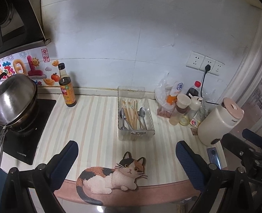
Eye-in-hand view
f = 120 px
For the cat-shaped mat at column 113, row 176 and the chopsticks at column 132, row 115, which is farther from the camera? Answer: The chopsticks.
The spot at pixel column 58, row 183 or the spot at pixel column 125, row 112, farther from camera? Answer: The spot at pixel column 125, row 112.
Calculate the distance from the spot at pixel column 124, row 72 to the chopsticks at column 132, row 115. Measure in centimetres. A rough figure will do. Answer: ~23 cm.
Depth ordering question: the spot at pixel column 57, row 36 in front of the spot at pixel column 80, row 201 relative to the camera? Answer: No.
Find the distance between the spot at pixel column 163, row 48 and the camera. Measure in centimetres. A rough figure will do. Answer: ~49 cm.
